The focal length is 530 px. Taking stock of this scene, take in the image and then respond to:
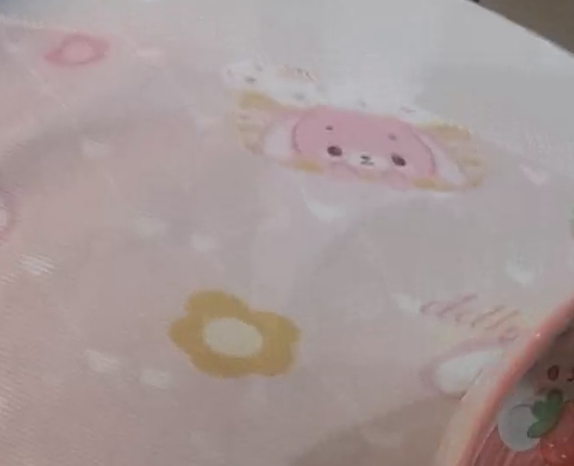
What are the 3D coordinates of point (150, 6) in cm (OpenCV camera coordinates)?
(-6.3, -9.7, 20.7)

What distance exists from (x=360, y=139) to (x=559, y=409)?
11.0 cm

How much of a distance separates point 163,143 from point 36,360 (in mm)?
79

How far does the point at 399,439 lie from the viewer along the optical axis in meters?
0.136

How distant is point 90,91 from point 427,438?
16.7 cm

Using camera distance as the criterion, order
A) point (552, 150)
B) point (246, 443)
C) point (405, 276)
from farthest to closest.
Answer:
point (552, 150) > point (405, 276) > point (246, 443)

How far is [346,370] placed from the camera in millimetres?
145

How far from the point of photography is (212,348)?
14.6cm

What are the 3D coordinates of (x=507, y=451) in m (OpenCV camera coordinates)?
(0.052, 0.052, 0.110)

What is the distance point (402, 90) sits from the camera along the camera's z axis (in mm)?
192

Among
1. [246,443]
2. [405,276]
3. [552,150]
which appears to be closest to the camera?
[246,443]

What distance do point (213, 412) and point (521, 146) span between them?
0.470 ft

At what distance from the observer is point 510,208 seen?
17.2cm

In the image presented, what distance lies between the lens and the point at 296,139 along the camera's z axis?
17.9 cm

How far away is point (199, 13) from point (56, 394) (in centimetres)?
15.1

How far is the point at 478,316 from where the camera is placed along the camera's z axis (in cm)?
15.4

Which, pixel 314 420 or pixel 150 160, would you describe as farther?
pixel 150 160

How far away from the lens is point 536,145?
0.612 feet

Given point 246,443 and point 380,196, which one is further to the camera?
point 380,196

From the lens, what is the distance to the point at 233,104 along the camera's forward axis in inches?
7.25

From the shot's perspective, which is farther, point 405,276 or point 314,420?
point 405,276

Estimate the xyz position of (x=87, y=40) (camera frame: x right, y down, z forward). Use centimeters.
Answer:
(-8.5, -8.1, 19.7)
